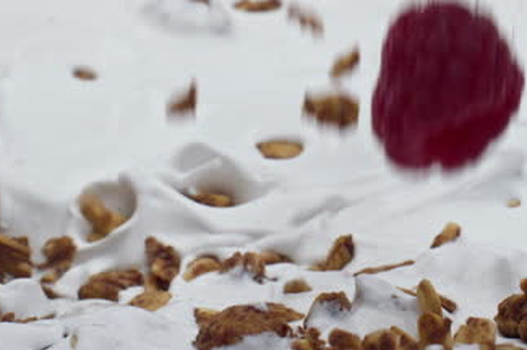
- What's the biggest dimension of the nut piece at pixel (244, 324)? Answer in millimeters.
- Around 17 millimeters
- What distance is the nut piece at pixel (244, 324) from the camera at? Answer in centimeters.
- Around 28.3 centimeters
